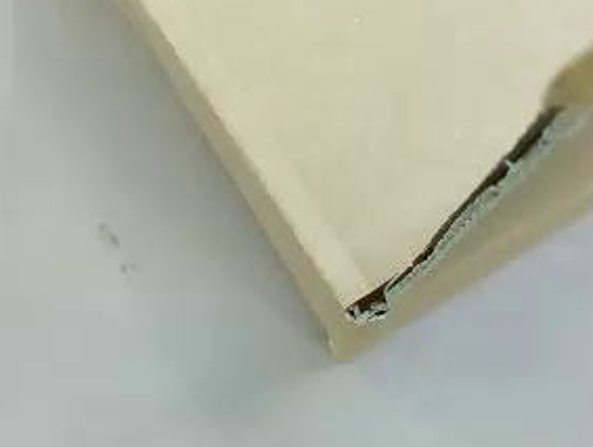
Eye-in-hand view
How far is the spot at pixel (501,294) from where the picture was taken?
244 mm
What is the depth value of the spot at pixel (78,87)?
264 mm
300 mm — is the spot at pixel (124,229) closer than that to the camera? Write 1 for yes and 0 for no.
1
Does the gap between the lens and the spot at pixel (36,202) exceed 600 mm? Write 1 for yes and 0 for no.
0
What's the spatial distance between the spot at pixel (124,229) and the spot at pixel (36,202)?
34 mm
